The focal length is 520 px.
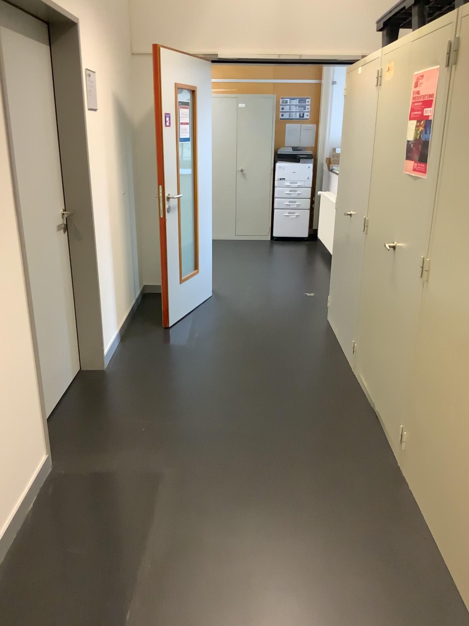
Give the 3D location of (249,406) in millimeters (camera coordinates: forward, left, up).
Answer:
(2936, -88, -563)

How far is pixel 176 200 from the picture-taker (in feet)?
13.1

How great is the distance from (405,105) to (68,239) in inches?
75.7

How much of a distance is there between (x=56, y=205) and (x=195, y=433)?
144cm

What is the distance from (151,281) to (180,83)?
1.63m

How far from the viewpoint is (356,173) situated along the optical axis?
131 inches

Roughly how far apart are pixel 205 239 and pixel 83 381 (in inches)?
76.4

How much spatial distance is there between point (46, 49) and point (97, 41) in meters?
0.64

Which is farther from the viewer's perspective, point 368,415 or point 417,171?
point 368,415

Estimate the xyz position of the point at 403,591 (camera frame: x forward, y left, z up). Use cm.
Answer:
(176, -58, -97)

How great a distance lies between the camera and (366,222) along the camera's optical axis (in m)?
3.06

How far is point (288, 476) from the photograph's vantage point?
2.34 metres

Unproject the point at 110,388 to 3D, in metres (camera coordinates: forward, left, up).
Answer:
(3.10, 0.74, -0.49)

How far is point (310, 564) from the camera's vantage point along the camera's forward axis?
73.6 inches

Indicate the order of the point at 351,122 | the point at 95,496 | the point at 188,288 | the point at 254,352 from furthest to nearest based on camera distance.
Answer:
the point at 188,288 → the point at 254,352 → the point at 351,122 → the point at 95,496

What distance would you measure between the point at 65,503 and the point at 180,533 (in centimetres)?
52

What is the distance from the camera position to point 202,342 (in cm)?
378

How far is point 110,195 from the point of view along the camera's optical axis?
3.65m

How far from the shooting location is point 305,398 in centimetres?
301

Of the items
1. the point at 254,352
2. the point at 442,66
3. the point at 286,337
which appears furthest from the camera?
the point at 286,337

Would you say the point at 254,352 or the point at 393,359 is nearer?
the point at 393,359

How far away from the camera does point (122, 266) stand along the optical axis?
4184mm

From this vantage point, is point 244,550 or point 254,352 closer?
point 244,550
